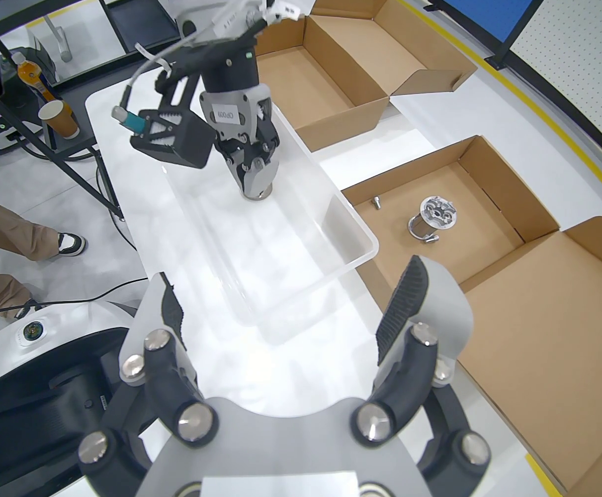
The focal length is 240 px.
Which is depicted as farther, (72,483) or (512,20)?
(512,20)

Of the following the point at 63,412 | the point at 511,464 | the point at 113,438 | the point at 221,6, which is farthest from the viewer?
the point at 63,412

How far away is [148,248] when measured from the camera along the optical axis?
0.366m

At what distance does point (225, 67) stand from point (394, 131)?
1.315 ft

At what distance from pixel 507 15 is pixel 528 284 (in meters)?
1.974

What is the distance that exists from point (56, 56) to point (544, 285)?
2.491 metres

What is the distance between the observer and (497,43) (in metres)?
1.389

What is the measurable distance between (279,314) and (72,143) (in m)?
0.810

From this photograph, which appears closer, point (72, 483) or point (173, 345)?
point (173, 345)

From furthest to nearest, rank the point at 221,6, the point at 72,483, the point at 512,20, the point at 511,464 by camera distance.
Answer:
the point at 512,20 → the point at 72,483 → the point at 511,464 → the point at 221,6

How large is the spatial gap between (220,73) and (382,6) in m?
0.639

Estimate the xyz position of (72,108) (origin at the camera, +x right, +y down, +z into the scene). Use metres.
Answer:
(-0.733, -0.448, 0.678)

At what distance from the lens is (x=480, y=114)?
1409 millimetres

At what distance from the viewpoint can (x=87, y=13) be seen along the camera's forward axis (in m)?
1.451

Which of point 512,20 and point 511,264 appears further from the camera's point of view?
point 512,20

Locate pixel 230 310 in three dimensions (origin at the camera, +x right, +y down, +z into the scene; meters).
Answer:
(-0.102, 0.091, 0.334)

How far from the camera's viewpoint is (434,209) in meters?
0.377

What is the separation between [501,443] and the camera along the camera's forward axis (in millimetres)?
320

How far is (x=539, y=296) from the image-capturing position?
1.006 feet

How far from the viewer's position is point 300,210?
1.347 ft

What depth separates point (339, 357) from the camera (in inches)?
13.31

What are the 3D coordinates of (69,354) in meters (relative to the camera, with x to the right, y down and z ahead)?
(-0.580, 0.268, 0.546)

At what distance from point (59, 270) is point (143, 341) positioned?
119.8cm
